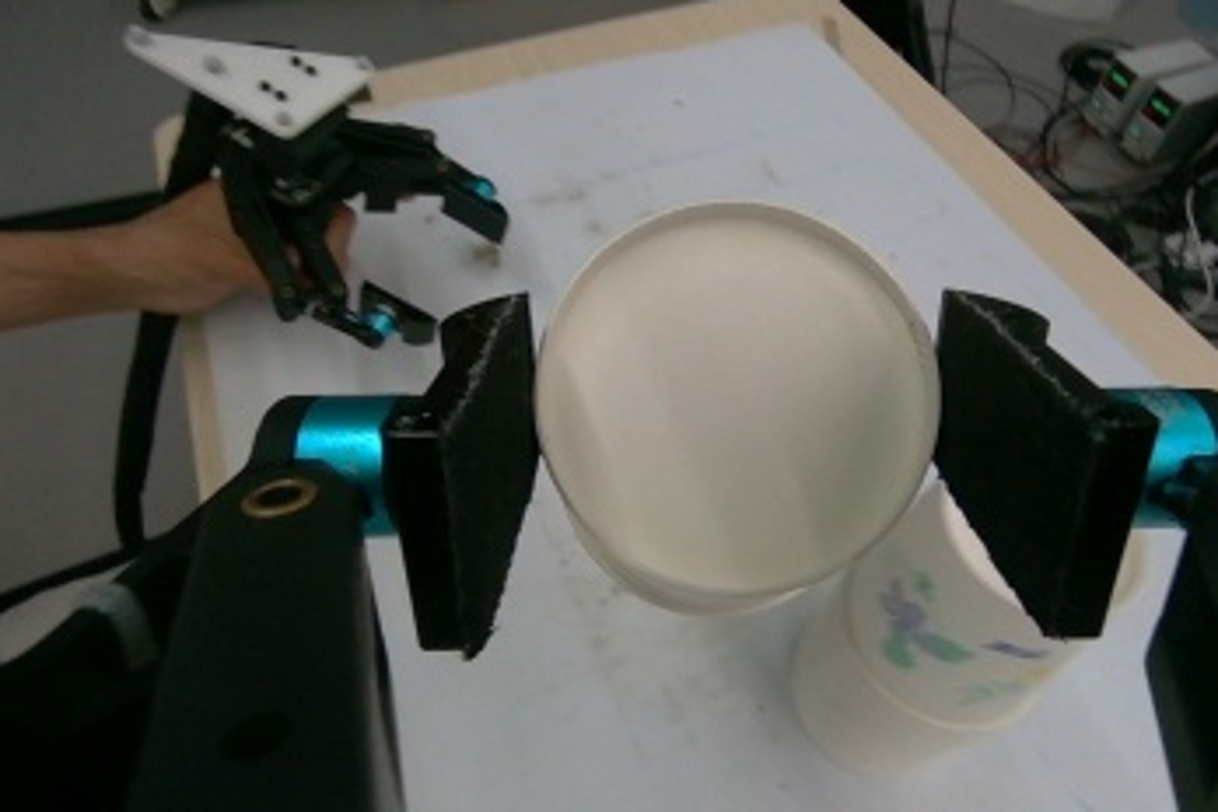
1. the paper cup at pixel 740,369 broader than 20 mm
yes
